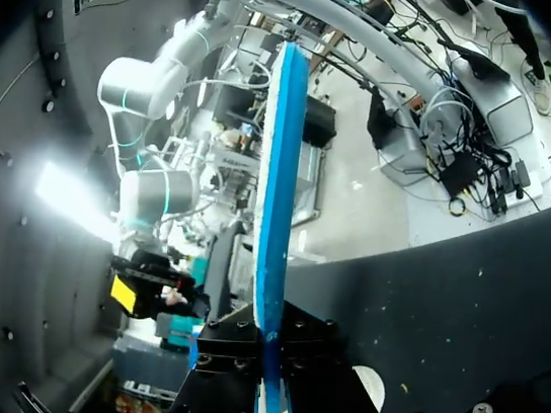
(1) Which sits in front relative to the camera, the spot at [132, 250] or the spot at [98, 287]?
Solution: The spot at [132, 250]
(2) From where the camera stands, is the spot at [202, 273] or the spot at [440, 313] closer?
Solution: The spot at [440, 313]
(3) what depth is the spot at [114, 190] at
Roughly is fine. Say it as you would aloud.
Solution: Three hundred twenty centimetres
(4) Tell me how far into the scene the spot at [327, 148] sits, measured from the camera. Roughly is fine. Say it as you would aloud.
Solution: Two hundred eleven centimetres
